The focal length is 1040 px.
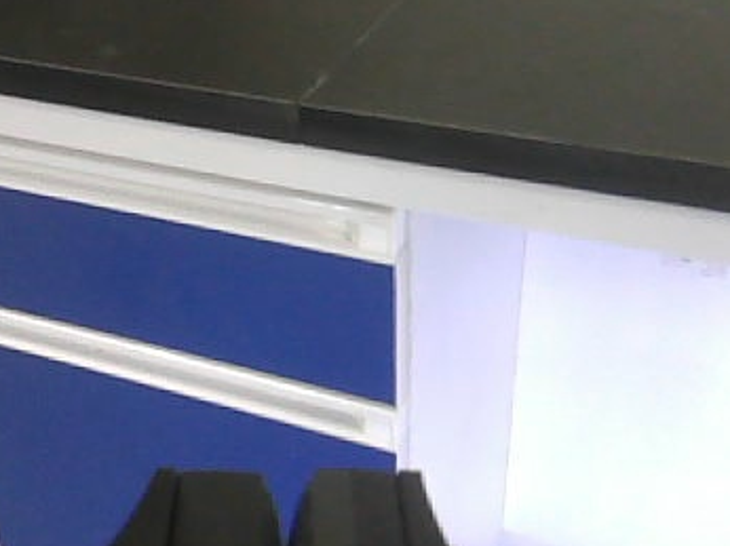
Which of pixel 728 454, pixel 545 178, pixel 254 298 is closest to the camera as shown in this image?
pixel 545 178

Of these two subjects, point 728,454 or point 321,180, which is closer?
point 321,180

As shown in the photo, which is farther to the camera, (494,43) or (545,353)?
(545,353)

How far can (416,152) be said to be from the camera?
52.5cm

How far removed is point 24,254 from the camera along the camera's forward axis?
71.2 centimetres

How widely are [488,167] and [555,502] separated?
84.1cm

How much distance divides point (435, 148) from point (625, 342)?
2.085 feet

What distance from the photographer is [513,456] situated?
125.1 centimetres

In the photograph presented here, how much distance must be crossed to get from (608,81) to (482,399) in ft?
1.313

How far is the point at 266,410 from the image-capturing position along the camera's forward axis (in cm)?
70.2

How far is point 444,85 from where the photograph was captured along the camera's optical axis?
22.19 inches

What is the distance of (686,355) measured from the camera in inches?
43.16

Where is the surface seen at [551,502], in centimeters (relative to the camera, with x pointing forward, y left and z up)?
(127.7, -22.4, -27.8)

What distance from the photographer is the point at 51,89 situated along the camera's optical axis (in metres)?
0.612

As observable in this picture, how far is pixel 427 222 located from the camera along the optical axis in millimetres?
617

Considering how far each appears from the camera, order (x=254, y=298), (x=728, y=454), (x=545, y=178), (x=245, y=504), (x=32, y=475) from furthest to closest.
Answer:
(x=728, y=454)
(x=32, y=475)
(x=254, y=298)
(x=545, y=178)
(x=245, y=504)

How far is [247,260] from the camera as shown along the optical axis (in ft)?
2.147

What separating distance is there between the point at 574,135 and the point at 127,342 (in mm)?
373

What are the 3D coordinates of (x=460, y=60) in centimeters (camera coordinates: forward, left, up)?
(58.9, -5.3, 11.9)

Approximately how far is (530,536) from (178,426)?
2.325ft

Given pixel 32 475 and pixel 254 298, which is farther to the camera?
pixel 32 475

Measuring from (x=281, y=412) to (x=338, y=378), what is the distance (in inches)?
2.22

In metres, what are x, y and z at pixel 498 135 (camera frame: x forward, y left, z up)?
(0.512, -0.065, 0.067)
